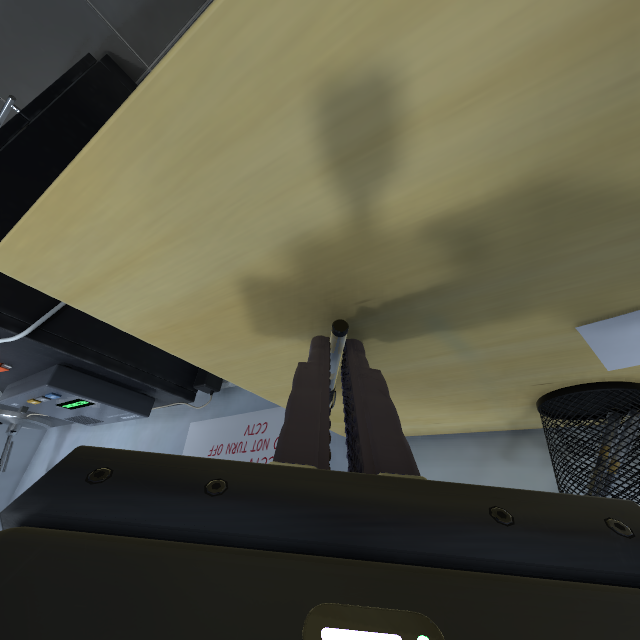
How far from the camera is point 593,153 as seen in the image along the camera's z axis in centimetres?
10.9

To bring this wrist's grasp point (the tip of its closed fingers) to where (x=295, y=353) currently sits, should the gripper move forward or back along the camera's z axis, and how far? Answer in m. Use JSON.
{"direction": "forward", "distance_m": 0.050}

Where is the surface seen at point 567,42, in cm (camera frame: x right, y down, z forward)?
(6.5, -7.3, 8.6)

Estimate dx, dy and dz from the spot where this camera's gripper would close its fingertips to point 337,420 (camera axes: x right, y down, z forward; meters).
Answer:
(0.012, 0.103, 0.199)

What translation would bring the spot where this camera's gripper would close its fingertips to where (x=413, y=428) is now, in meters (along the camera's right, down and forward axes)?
(0.107, 0.114, 0.199)

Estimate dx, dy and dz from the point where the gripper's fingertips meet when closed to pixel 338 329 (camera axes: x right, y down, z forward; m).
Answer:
(0.000, -0.017, -0.026)

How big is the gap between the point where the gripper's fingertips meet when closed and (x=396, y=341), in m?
0.048

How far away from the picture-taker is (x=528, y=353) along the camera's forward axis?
8.85 inches

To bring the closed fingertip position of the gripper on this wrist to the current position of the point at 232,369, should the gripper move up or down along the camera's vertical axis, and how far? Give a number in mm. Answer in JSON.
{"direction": "down", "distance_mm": 23}

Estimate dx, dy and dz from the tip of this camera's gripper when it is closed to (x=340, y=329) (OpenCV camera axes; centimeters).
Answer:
(0.2, -1.7, -2.6)

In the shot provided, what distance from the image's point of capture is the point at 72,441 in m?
1.047

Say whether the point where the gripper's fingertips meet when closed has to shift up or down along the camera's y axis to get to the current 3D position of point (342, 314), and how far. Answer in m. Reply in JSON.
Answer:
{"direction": "up", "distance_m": 0.026}

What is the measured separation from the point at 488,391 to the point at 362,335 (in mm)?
145

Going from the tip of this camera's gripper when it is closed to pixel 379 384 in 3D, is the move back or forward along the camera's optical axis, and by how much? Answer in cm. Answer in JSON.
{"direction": "back", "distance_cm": 6.4}

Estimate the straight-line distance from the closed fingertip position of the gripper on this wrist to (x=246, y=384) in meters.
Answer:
0.151

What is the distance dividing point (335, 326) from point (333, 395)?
108mm

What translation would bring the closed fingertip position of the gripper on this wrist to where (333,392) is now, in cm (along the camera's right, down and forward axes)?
(0.1, 3.6, 5.5)

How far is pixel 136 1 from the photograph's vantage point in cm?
65.8

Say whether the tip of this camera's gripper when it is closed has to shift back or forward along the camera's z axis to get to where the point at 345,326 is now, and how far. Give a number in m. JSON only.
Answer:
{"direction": "back", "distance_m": 0.024}
